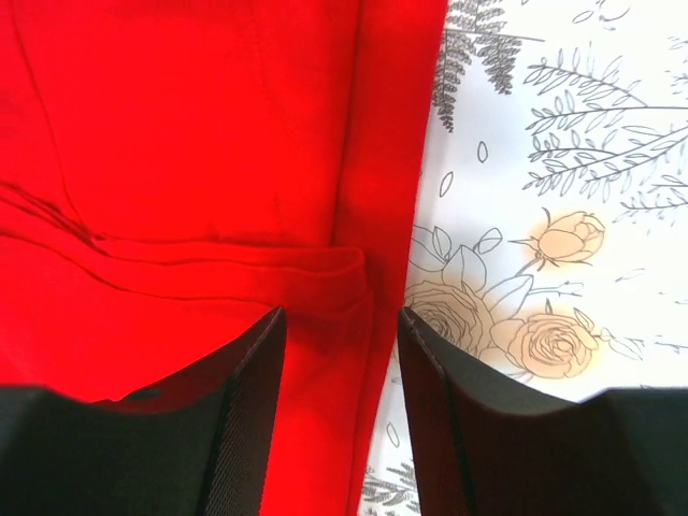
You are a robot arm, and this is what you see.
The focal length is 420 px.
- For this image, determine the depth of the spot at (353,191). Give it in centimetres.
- ~14.7 cm
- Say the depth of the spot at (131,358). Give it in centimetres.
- ~19.6 cm
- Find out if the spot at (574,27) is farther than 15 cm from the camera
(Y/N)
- N
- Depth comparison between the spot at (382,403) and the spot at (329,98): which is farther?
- The spot at (382,403)
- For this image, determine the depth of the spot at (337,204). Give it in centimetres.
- ~15.0 cm
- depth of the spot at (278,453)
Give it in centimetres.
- ~19.2 cm
